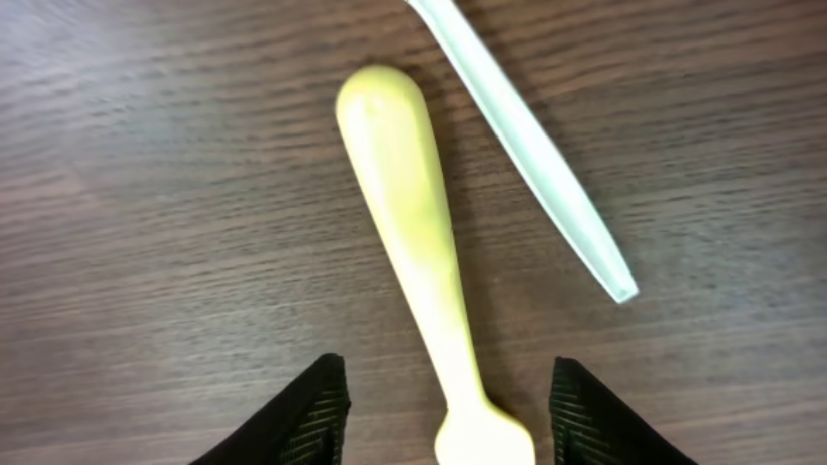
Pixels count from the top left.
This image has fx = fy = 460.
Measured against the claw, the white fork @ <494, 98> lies right.
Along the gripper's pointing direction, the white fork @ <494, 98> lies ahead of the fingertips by 1.9 inches.
